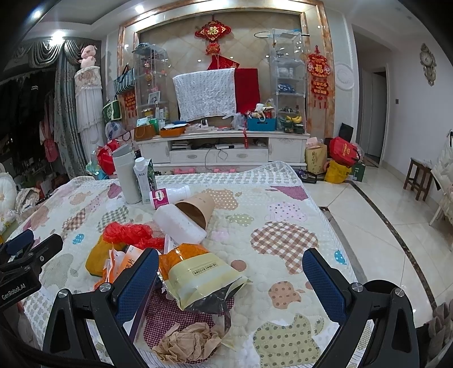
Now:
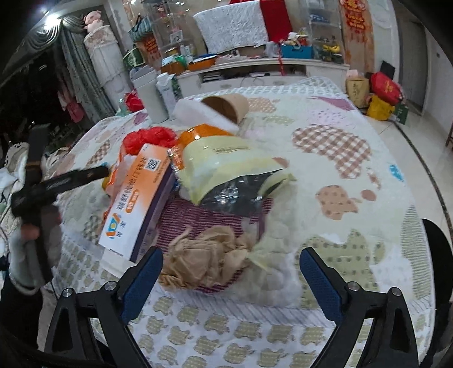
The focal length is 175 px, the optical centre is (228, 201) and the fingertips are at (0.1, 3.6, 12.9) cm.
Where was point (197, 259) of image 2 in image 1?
[187, 345]
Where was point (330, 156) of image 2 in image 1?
[281, 255]
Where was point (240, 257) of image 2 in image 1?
[216, 343]
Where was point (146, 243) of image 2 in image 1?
[139, 328]
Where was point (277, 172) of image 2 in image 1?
[238, 280]
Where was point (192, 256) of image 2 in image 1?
[183, 343]
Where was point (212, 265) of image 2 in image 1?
[197, 347]
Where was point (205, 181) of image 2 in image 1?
[188, 297]
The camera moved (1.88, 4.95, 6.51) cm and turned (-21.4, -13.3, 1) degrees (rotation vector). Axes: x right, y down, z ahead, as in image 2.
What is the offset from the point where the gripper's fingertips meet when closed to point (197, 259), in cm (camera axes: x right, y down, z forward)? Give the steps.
In image 1: (187, 345)
Lens distortion: too large to triangulate
Depth by eye ~ 12.2 cm
Right of the camera ~ -2.2 cm
Down from the camera ~ 4.3 cm
Offset = (right, down, depth) - fingertips = (-2.2, 4.3, 12.2) - (0.1, 3.6, 12.9) = (-2.3, 0.7, -0.7) cm
Between the fingers? maybe
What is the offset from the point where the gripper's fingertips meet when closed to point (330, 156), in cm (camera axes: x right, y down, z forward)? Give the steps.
In image 1: (281, 255)
Lens distortion: too large to triangulate
Depth by eye ~ 20.9 cm
Right of the camera ~ 14.3 cm
Down from the camera ~ -6.2 cm
Offset = (right, down, depth) - fingertips = (14.3, -6.2, 20.9) - (0.1, 3.6, 12.9) = (14.2, -9.8, 8.0) cm
Between the fingers? no
